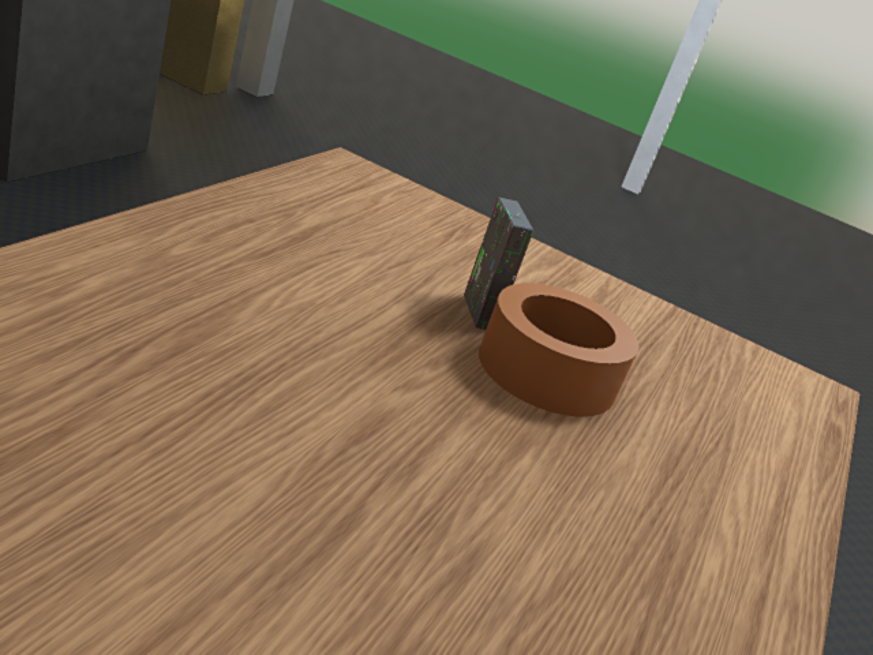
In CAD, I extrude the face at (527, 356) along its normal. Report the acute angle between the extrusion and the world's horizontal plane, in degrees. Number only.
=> 0
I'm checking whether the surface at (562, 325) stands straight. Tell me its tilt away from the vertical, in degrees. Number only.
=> 0
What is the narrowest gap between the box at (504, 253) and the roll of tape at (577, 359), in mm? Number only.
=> 4
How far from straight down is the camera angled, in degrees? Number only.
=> 63
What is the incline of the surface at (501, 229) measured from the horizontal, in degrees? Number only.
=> 90
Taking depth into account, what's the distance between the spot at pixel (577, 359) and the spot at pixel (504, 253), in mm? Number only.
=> 116
